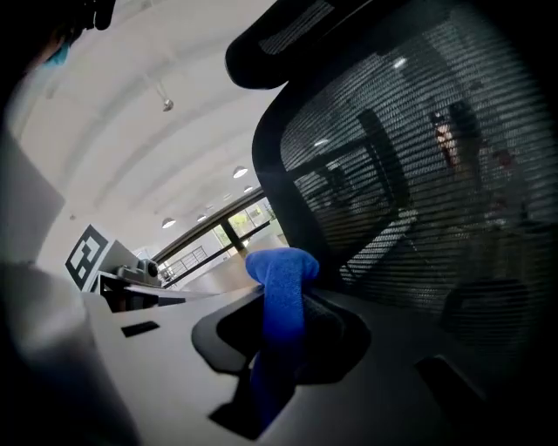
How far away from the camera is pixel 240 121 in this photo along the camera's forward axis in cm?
331.3

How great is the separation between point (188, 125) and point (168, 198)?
331.6 cm

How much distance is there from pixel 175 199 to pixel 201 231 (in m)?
5.789

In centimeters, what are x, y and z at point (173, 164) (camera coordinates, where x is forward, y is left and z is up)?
(324.6, 339.6, 179.2)

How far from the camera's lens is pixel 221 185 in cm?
598.8

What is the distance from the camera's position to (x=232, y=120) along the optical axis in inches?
123.39

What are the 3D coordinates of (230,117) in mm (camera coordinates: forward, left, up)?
(2971, 1446, 2911)

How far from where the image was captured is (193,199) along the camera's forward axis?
18.349ft

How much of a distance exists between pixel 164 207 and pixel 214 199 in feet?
8.218

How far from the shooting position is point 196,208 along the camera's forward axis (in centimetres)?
641.4

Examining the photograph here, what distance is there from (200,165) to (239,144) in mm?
1576

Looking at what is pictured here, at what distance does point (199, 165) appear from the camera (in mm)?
4017

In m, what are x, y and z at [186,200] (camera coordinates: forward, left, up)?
(5.295, 4.476, 0.957)

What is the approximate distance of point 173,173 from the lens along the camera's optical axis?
3576mm

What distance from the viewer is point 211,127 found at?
294.6 cm

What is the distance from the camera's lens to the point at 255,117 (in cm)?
336.5
